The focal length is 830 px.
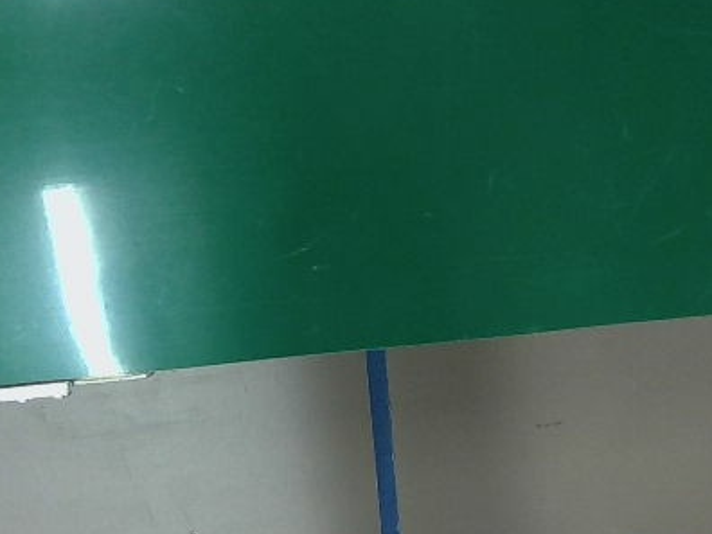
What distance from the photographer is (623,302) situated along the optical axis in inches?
13.69

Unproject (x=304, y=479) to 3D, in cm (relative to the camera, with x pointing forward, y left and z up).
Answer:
(42.6, 2.7, -11.0)

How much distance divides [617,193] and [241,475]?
22.8 centimetres

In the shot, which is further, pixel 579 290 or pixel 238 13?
pixel 579 290

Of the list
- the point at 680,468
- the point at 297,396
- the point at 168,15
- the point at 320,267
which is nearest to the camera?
the point at 168,15

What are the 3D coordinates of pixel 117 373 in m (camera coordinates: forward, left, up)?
(0.332, 0.097, -0.043)

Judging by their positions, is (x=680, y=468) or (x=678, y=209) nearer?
(x=678, y=209)

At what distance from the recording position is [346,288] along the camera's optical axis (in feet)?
1.101

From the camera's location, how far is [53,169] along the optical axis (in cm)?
31.7

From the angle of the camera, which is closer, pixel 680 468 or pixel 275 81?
pixel 275 81

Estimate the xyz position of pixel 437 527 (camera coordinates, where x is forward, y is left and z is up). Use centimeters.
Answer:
(43.9, -4.4, -13.9)

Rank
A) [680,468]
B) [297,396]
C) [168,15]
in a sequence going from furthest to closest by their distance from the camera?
[680,468]
[297,396]
[168,15]

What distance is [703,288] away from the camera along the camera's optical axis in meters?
0.351

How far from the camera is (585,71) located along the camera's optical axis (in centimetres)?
33.3

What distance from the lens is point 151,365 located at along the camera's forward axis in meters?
0.332

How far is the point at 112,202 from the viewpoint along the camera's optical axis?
1.056 feet

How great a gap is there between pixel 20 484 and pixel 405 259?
9.23 inches

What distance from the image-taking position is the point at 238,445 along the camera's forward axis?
1.373 ft

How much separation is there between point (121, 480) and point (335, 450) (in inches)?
4.38

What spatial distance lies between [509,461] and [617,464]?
58 millimetres

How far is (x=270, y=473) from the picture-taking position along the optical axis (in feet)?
1.389

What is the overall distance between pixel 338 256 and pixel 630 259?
11.9cm

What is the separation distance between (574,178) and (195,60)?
0.155m
